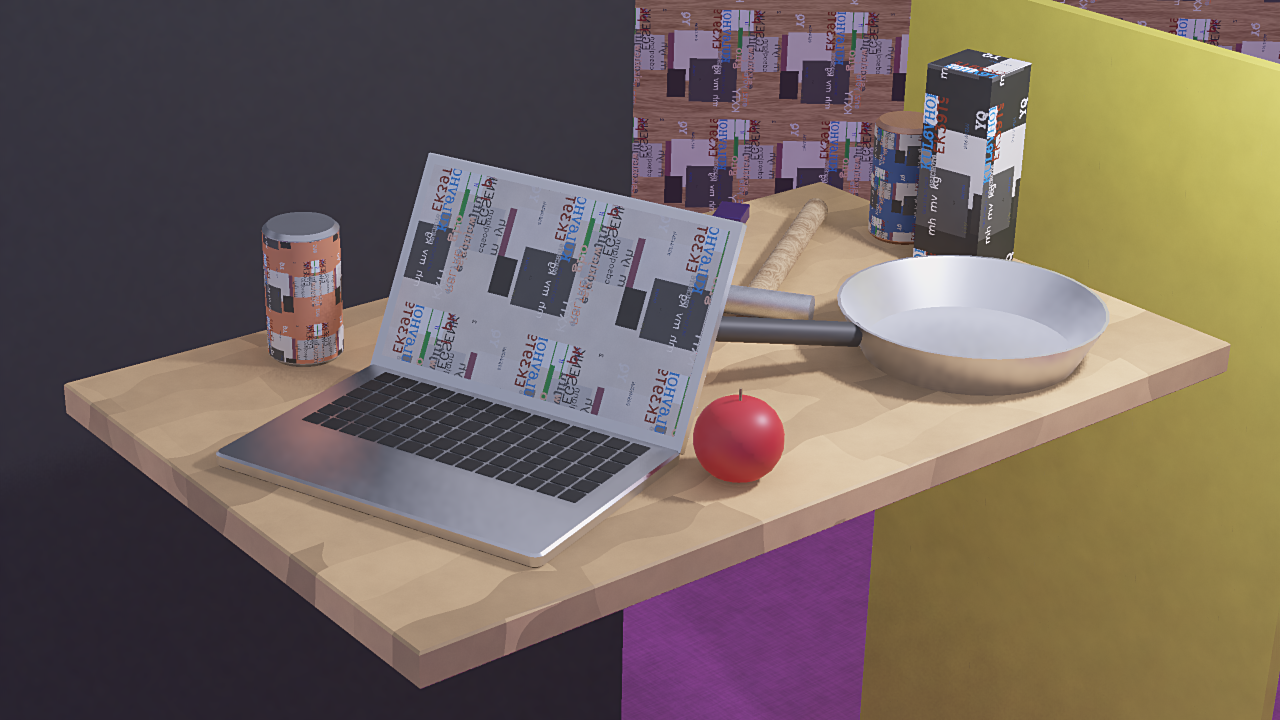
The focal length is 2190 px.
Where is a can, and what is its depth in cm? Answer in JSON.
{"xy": [303, 288], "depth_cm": 186.2}
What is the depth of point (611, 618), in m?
2.889
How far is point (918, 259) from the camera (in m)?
2.041
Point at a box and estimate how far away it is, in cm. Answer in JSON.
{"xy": [971, 155], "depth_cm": 206.4}
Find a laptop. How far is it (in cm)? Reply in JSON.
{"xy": [516, 365], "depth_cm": 181.2}
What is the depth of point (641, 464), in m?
1.712
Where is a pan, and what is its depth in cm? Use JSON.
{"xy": [952, 323], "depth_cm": 200.4}
